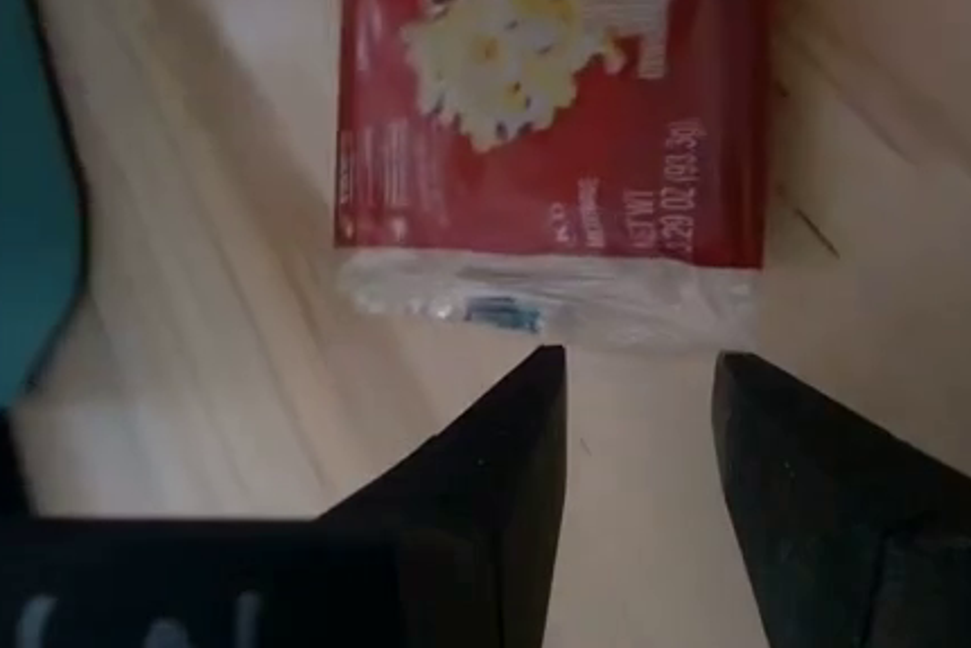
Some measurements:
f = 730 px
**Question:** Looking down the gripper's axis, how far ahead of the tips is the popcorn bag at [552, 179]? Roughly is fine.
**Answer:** Around 2 cm to go.

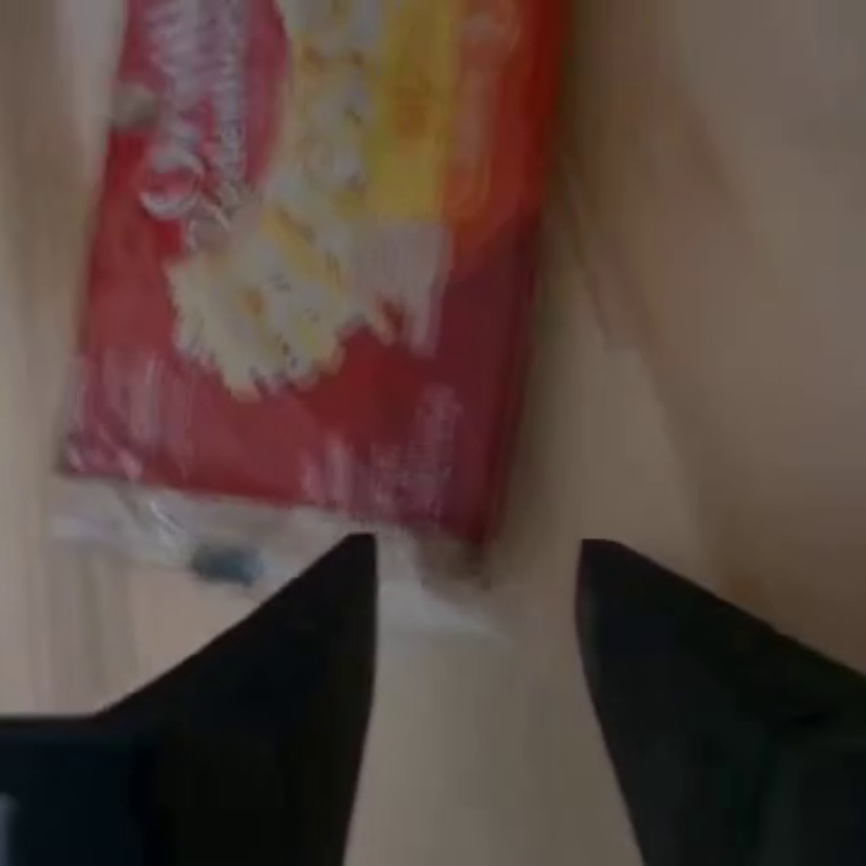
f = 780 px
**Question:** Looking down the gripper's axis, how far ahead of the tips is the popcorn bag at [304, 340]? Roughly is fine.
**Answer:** Around 3 cm to go.

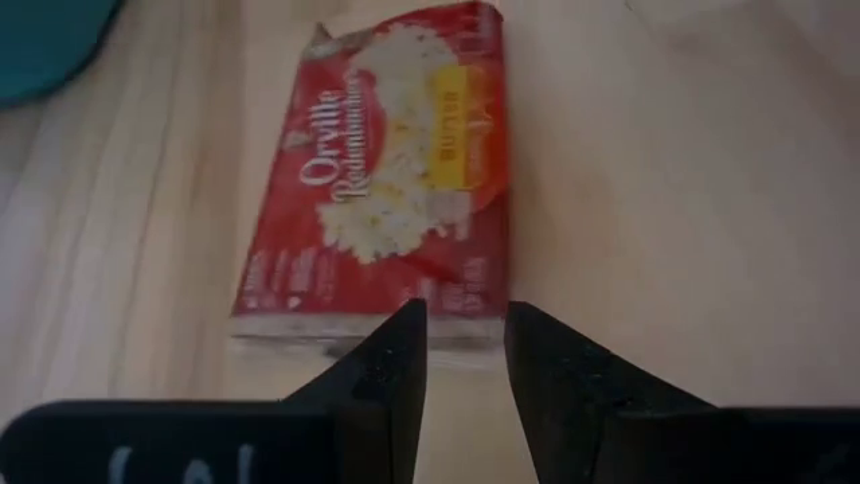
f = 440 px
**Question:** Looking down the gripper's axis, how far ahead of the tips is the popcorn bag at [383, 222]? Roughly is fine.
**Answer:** Around 6 cm to go.

